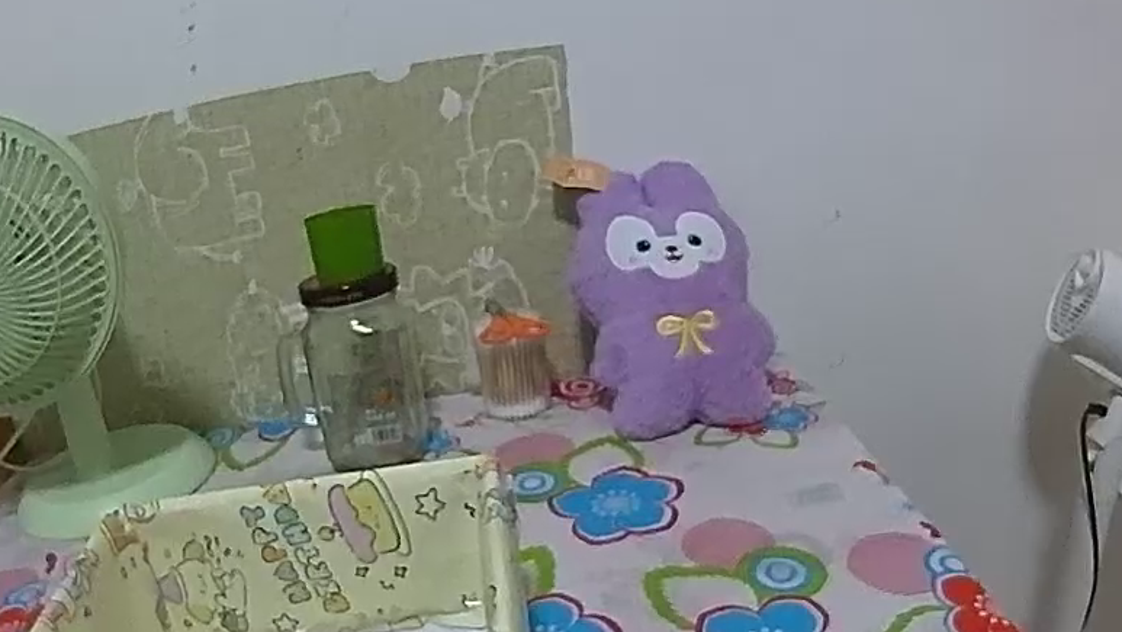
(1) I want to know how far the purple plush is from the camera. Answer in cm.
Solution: 63.1 centimeters
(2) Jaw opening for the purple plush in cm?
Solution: 11.9 centimeters
